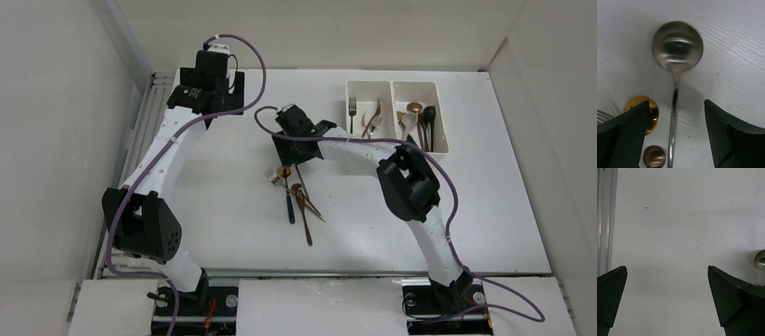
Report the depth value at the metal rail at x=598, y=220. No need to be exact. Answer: Approximately 415 mm
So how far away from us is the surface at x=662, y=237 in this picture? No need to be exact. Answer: Approximately 369 mm
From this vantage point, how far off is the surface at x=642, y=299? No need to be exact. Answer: Approximately 380 mm
